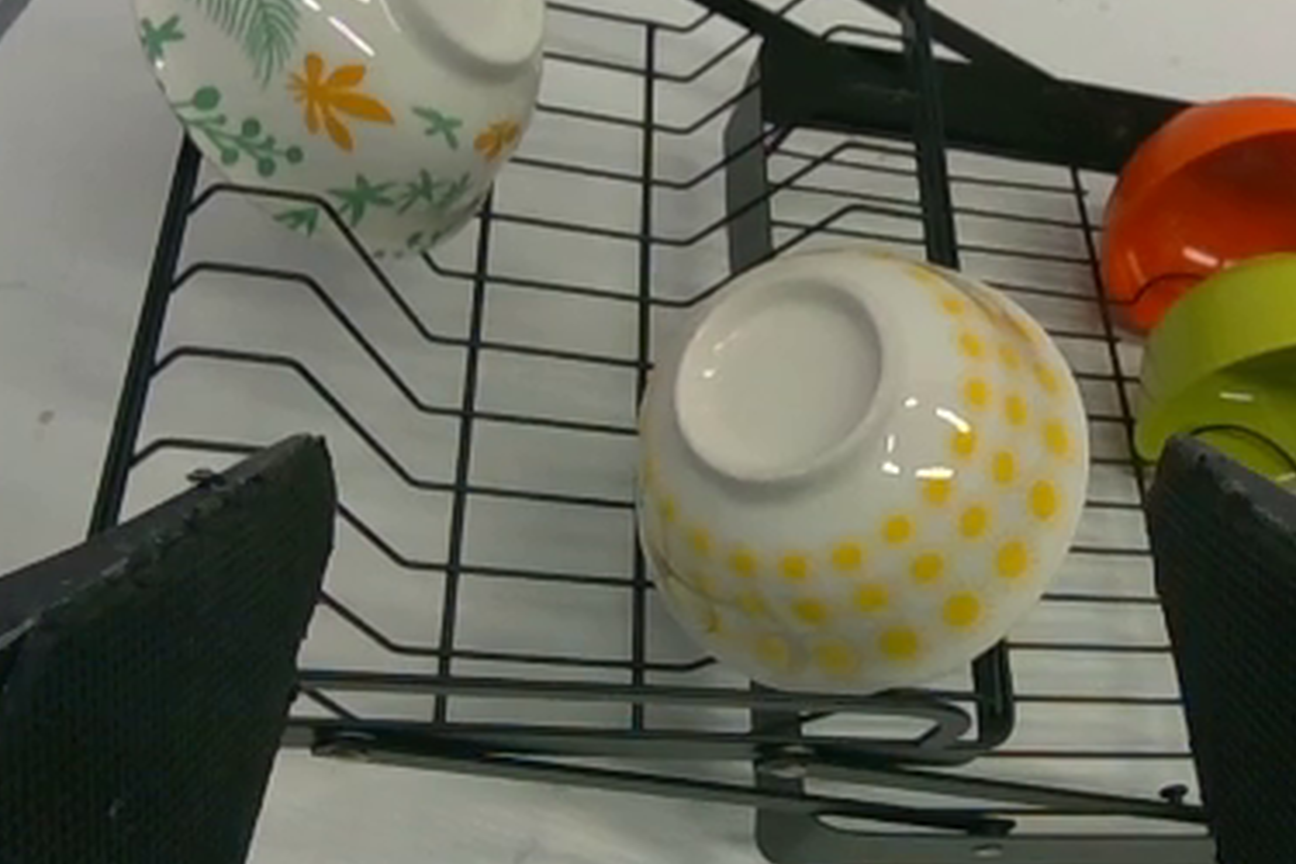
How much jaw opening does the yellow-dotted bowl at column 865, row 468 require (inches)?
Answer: 3.9 in.
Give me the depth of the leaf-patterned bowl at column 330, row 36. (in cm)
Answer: 28.9 cm.
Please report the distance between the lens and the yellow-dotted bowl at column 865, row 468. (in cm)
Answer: 27.4 cm.
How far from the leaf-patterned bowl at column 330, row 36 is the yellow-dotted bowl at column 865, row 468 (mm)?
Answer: 147 mm.
